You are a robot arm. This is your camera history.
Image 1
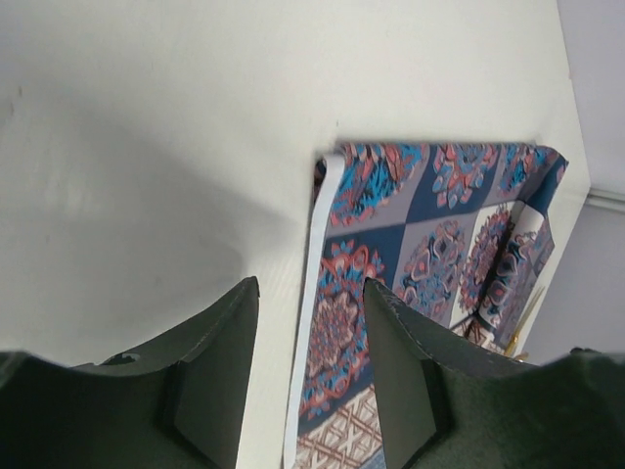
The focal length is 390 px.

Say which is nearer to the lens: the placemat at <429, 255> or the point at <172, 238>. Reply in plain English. In the comparison between the placemat at <429, 255> and the point at <172, 238>, the closer to the camera is the point at <172, 238>.
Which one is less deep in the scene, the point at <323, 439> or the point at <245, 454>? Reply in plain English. In the comparison between the point at <323, 439> and the point at <245, 454>, the closer to the camera is the point at <245, 454>.
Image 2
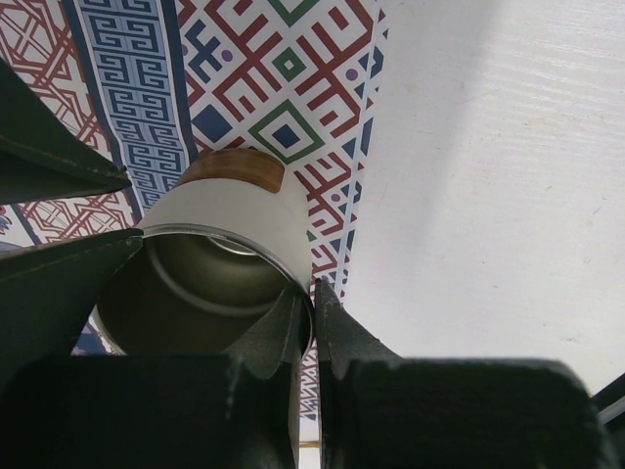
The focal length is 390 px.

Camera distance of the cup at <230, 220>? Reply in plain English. From where the picture was taken, the cup at <230, 220> is about 4.8 inches away.
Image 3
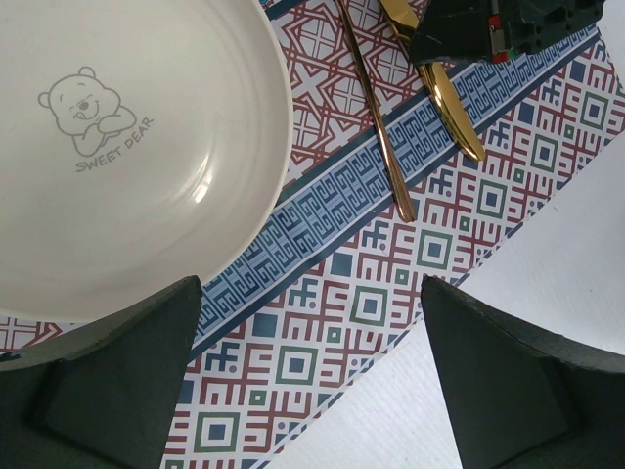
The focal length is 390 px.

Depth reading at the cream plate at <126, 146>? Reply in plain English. In camera coordinates, the cream plate at <126, 146> has a depth of 7.9 inches.
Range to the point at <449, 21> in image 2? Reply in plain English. By my estimate, the point at <449, 21> in image 2 is 5.2 inches from the camera.
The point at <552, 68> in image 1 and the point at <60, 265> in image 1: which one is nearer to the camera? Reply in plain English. Looking at the point at <552, 68> in image 1 and the point at <60, 265> in image 1, the camera sits closer to the point at <60, 265> in image 1.
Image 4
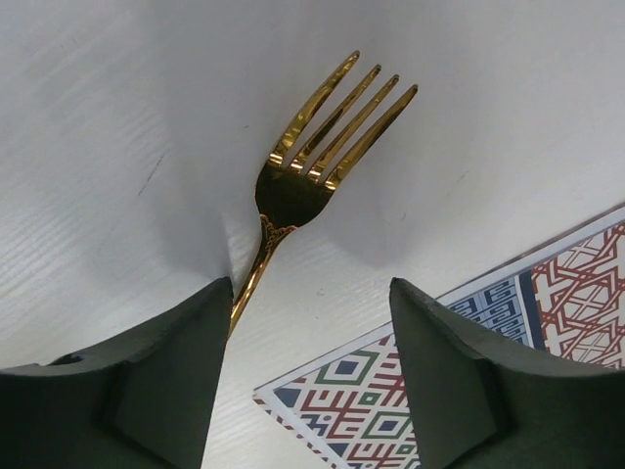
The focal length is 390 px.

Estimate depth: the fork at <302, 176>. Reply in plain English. Relative to the camera, the fork at <302, 176> sits at a depth of 5.2 inches.
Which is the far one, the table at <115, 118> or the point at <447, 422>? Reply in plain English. In this photo, of the table at <115, 118> and the point at <447, 422>, the more distant one is the table at <115, 118>.
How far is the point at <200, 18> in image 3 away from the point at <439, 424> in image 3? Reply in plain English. A straight line from the point at <200, 18> in image 3 to the point at <439, 424> in image 3 would be 12.3 inches long.
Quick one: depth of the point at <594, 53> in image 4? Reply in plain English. The point at <594, 53> in image 4 is at a depth of 5.0 inches.
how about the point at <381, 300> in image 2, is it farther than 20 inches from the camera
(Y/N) N
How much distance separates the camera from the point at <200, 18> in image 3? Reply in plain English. The estimated depth of the point at <200, 18> in image 3 from the camera is 8.0 inches.
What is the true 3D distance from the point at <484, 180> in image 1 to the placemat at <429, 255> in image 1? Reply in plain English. The vector from the point at <484, 180> in image 1 to the placemat at <429, 255> in image 1 has a length of 3.2 inches.
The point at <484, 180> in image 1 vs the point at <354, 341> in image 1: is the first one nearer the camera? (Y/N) N
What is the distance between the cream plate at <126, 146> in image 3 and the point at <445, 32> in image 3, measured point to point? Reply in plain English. The 3D distance between the cream plate at <126, 146> in image 3 and the point at <445, 32> in image 3 comes to 7.3 inches.
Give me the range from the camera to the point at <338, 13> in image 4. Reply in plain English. The z-distance from the camera to the point at <338, 13> in image 4 is 4.3 inches.
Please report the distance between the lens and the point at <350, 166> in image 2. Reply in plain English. Relative to the camera, the point at <350, 166> in image 2 sits at a depth of 7.1 inches.
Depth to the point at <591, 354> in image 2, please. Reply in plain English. The estimated depth of the point at <591, 354> in image 2 from the camera is 9.3 inches.
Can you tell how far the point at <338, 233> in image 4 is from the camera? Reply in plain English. The camera's distance to the point at <338, 233> in image 4 comes out to 5.8 inches.
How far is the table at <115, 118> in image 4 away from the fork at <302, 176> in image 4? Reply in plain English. A straight line from the table at <115, 118> in image 4 to the fork at <302, 176> in image 4 would be 2.4 inches long.
